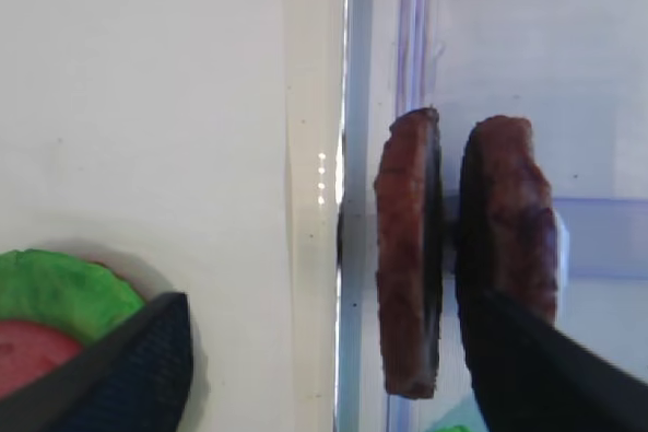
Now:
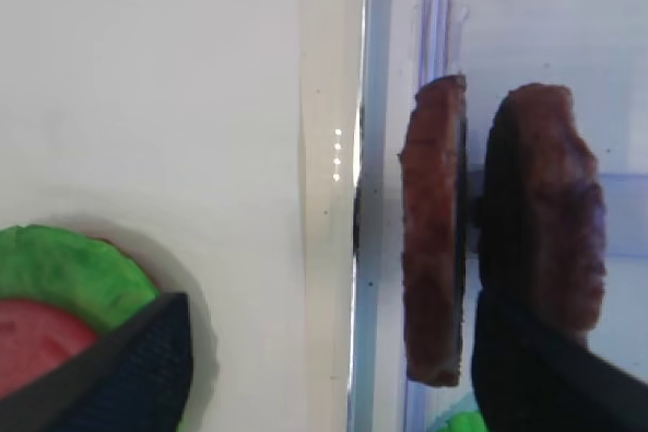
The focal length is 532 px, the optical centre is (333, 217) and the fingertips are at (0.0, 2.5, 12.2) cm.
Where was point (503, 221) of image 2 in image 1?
[471, 243]
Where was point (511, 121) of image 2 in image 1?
[477, 151]
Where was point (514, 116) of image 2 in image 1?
[479, 146]
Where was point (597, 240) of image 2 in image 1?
[549, 258]
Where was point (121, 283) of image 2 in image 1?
[116, 305]
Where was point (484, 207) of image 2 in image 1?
[459, 229]
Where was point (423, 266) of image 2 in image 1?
[394, 284]
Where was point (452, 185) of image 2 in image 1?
[420, 210]
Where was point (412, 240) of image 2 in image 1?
[385, 261]
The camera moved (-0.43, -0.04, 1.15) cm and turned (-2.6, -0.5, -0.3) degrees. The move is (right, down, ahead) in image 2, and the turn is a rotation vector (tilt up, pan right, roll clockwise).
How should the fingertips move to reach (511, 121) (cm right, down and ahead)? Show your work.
Same point in image 1: (477, 151)
Lens distortion: small
Without the rotation = (477, 151) rotated by (2.6, 0.5, 0.3) degrees = (483, 127)
Parallax in x = 483 - 511 = -28 px
Pixels from centre = 483 - 333 = 150 px
Depth = (focal length * move right - pixels from centre * move ahead) / parallax = (532 * (-0.43) - 150 * 1.15) / (-28) = (-228.76 - 172.5) / (-28) = -401.26 / (-28) = 14.3 cm
Right of the camera = (x - centre x) * depth / focal length = (511 - 333) * 14.3 / 532 = 4.8 cm
Down from the camera = (y - centre y) * depth / focal length = (121 - 217) * 14.3 / 532 = -2.6 cm
Offset = (right, down, depth) - fingertips = (4.8, -2.6, 14.3) - (0.0, 2.5, 12.2) = (4.8, -5.1, 2.1) cm
Between the fingers? no
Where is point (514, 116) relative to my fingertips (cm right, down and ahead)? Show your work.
Same point in image 1: (479, 146)
Lens distortion: small
Without the rotation = (479, 146) rotated by (2.6, 0.5, 0.3) degrees = (486, 122)
Parallax in x = 486 - 514 = -28 px
Pixels from centre = 486 - 333 = 153 px
Depth = (focal length * move right - pixels from centre * move ahead) / parallax = (532 * (-0.43) - 153 * 1.15) / (-28) = (-228.76 - 175.95) / (-28) = -404.71 / (-28) = 14.5 cm
Right of the camera = (x - centre x) * depth / focal length = (514 - 333) * 14.5 / 532 = 4.9 cm
Down from the camera = (y - centre y) * depth / focal length = (116 - 217) * 14.5 / 532 = -2.8 cm
Offset = (right, down, depth) - fingertips = (4.9, -2.8, 14.5) - (0.0, 2.5, 12.2) = (4.9, -5.3, 2.3) cm
Between the fingers? no
